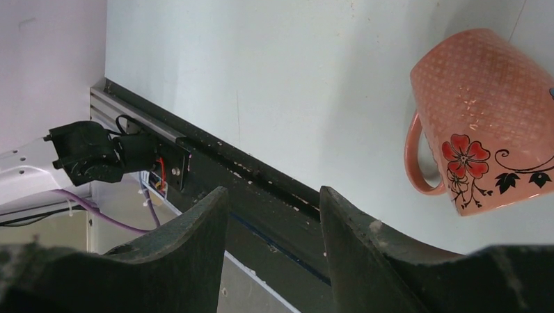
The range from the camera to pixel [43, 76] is 62 cm.
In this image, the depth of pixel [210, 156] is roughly 44 cm.
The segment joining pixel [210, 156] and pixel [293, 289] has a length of 21 cm.
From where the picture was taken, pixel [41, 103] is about 64 cm away.
